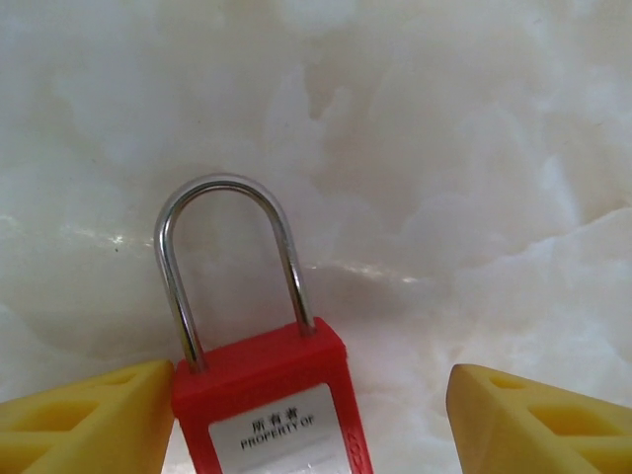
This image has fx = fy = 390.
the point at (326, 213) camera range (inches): 4.0
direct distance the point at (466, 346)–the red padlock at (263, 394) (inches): 2.7
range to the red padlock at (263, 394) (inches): 3.3
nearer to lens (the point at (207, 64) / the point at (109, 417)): point at (109, 417)
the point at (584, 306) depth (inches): 5.0
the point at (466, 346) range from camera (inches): 4.7
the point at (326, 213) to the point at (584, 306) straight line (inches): 3.8
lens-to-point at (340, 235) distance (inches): 4.1
